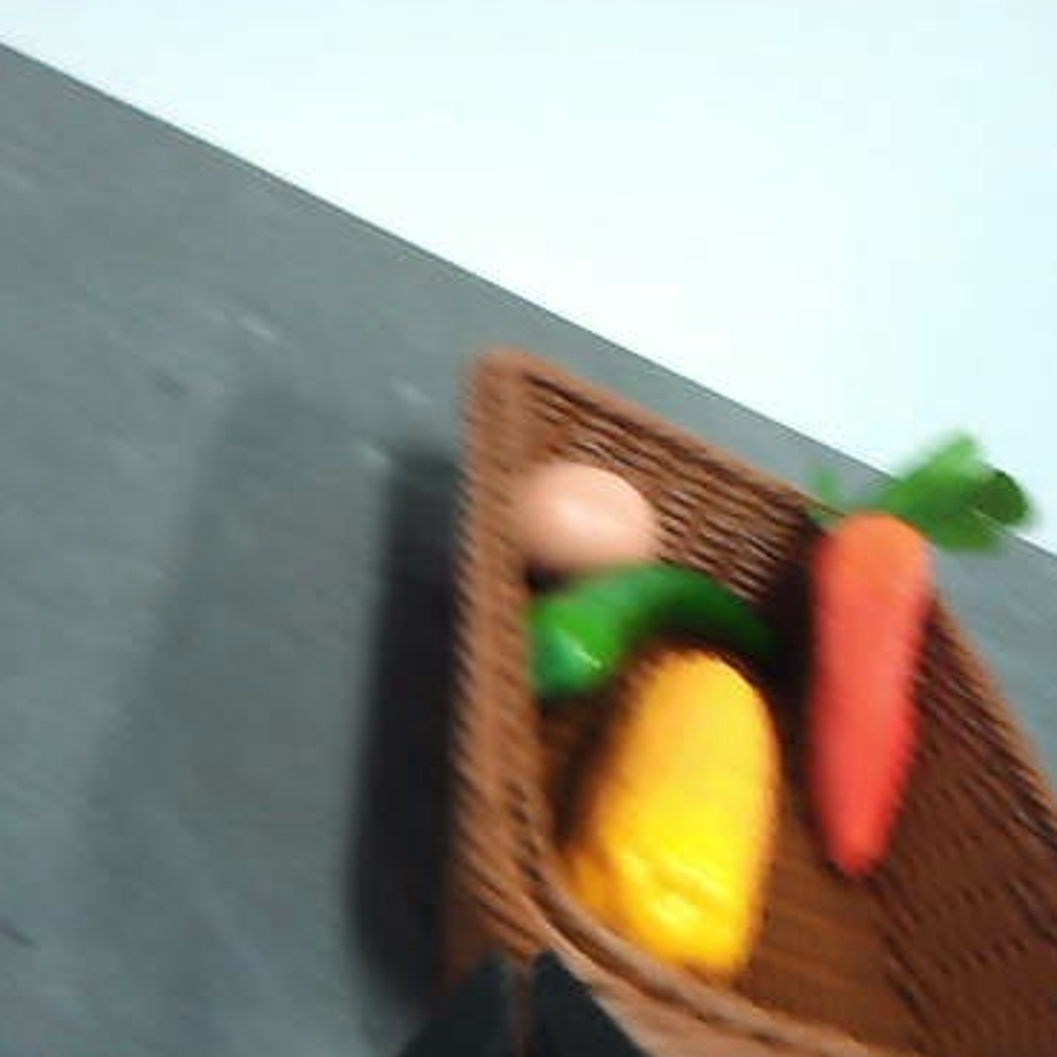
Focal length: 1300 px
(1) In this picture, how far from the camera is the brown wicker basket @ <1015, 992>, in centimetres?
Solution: It's roughly 34.7 cm from the lens.
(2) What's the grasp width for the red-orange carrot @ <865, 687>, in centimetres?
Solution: Something like 3.4 cm.
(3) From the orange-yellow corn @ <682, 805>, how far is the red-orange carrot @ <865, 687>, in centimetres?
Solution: About 15.4 cm.
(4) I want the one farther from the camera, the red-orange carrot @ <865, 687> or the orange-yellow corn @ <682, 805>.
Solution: I think the red-orange carrot.
